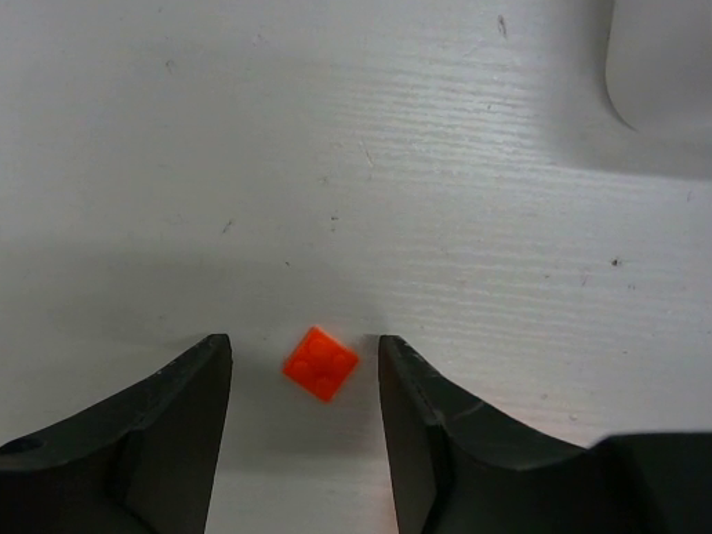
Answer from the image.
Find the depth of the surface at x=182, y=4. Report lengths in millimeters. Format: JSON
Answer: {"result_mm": 142}
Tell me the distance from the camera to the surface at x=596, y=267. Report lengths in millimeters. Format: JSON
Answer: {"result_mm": 156}
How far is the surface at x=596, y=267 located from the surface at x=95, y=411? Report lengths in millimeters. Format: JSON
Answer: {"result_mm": 134}
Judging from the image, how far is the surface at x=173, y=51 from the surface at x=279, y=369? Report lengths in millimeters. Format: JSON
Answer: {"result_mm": 91}
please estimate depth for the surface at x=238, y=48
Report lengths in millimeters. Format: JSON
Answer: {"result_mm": 144}
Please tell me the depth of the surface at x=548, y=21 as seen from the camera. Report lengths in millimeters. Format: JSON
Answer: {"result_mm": 149}
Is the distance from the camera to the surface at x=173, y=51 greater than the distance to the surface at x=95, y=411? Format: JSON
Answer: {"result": true}
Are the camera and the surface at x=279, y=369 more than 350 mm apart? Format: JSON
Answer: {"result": false}
